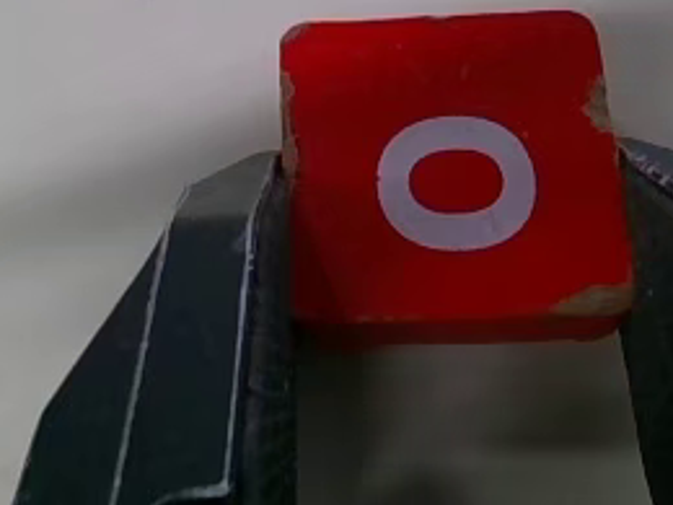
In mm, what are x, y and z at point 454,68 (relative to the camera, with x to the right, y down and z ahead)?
(11, -17, 95)

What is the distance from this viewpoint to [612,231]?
9.0 cm

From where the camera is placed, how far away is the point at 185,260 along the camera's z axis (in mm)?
76

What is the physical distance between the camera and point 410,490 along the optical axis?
0.304ft

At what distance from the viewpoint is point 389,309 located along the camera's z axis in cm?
8.8

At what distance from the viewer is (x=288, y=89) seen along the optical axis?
95 millimetres

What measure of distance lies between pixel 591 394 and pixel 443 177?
0.081 ft

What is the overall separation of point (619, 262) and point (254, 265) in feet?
0.108

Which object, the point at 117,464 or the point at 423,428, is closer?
the point at 117,464

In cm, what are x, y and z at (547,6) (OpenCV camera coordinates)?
(2.3, -2.7, 11.0)

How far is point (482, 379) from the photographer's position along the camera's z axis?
97 millimetres

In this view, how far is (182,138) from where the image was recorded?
104 millimetres

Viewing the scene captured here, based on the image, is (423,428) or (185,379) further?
(423,428)

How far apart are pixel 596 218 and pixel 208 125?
4.0 cm

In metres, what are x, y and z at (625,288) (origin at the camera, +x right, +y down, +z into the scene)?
(0.025, 0.003, 0.088)

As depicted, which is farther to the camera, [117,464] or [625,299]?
[625,299]

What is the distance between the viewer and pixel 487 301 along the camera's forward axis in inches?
3.46

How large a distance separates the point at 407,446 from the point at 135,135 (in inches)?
1.61

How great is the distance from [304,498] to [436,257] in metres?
0.024

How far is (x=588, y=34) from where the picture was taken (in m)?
0.095
